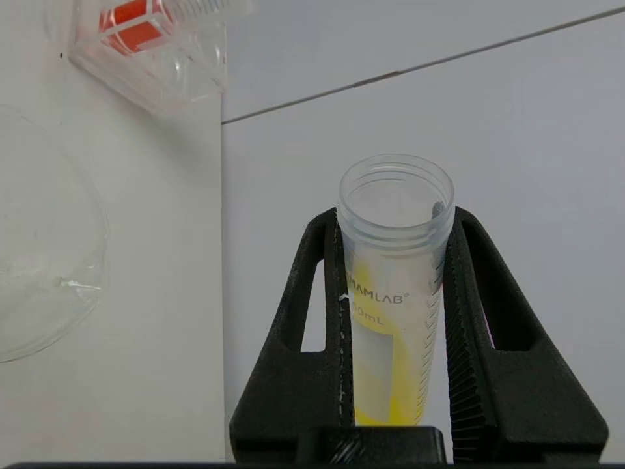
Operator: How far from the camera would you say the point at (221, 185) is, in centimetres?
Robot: 44.7
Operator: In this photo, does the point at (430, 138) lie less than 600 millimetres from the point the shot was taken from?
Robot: Yes.
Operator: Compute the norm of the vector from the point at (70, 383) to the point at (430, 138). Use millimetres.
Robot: 320
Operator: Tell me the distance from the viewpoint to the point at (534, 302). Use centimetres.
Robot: 30.9
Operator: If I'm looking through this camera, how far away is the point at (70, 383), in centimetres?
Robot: 25.8
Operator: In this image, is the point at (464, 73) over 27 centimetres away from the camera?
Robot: Yes.
